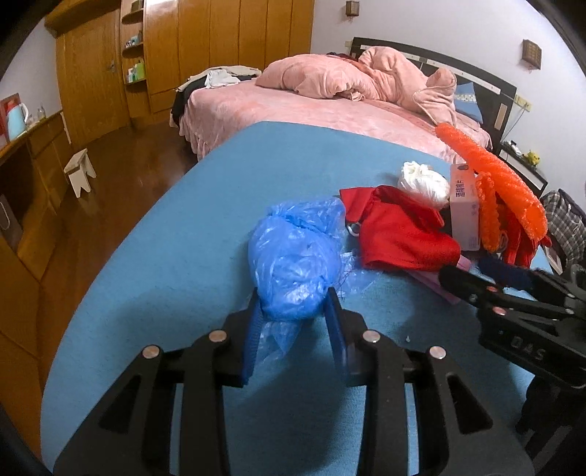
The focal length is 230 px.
Identify the one closer to the camera: the pale box at 464,209 or the crumpled blue plastic bag at 293,264. Answer: The crumpled blue plastic bag
Checking: how far is the worktop at 165,264 from my camera right now? Measure in cm. Answer: About 15.6 centimeters
Tell me how much more distant the blue cloth-covered table at 176,234 is than the red cloth at 403,234. Measure in cm. Answer: About 2.5 centimeters
Give me the range from the camera to the white wad at 425,181. Measure in cm. Answer: About 17.0 centimeters
